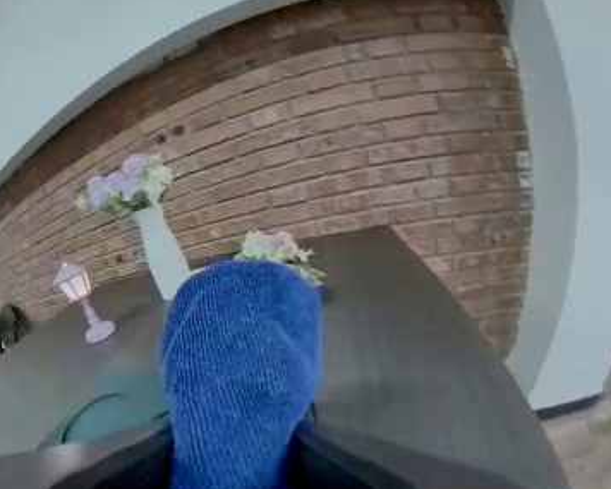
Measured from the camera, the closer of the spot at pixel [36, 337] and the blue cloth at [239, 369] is the blue cloth at [239, 369].
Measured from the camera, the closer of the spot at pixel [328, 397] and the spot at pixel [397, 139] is the spot at pixel [328, 397].
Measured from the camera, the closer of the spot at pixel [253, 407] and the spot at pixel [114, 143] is the spot at pixel [253, 407].
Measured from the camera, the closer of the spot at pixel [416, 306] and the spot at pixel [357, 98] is the spot at pixel [416, 306].
